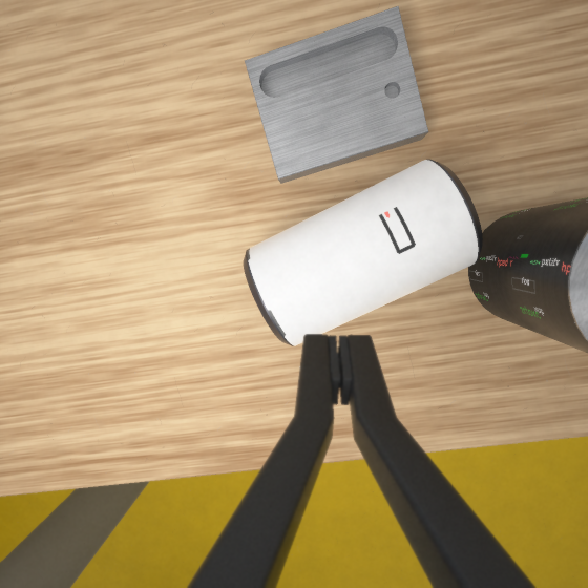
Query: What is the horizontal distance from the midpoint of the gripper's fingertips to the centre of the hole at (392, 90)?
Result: 129 millimetres.
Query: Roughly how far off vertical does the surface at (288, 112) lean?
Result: 90°.
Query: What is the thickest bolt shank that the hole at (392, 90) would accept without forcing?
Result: 9 millimetres.
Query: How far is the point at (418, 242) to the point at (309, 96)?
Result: 117 millimetres.
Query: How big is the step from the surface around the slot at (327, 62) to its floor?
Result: 8 millimetres.
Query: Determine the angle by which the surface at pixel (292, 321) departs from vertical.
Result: 63°.
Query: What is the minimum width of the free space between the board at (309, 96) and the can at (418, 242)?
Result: 21 millimetres.
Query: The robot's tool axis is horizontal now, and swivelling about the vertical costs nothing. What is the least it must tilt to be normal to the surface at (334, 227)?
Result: 51°.
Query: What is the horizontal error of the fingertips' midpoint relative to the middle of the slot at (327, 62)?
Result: 141 millimetres.
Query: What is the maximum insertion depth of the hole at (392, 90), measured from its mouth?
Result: 5 millimetres.
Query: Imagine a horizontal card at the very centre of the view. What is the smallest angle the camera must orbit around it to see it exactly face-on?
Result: 9°.
